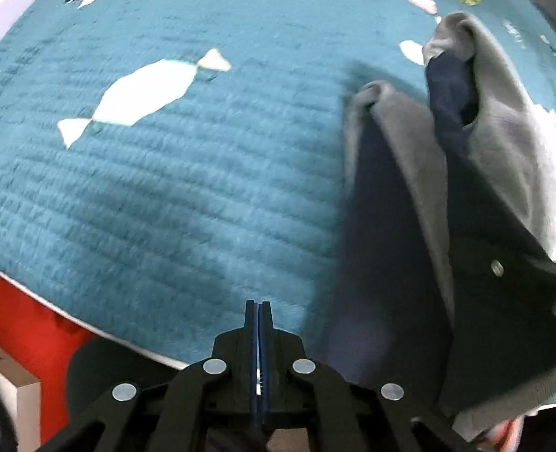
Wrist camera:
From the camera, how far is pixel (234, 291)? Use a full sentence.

The depth of pixel (234, 291) is 20.7 cm.

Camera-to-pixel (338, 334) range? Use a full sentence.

The camera is separated from pixel (338, 334) by 20.2 cm.

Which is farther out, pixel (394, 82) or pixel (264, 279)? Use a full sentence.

Ranking pixel (394, 82) and pixel (264, 279) by depth, the farther comes out as pixel (394, 82).

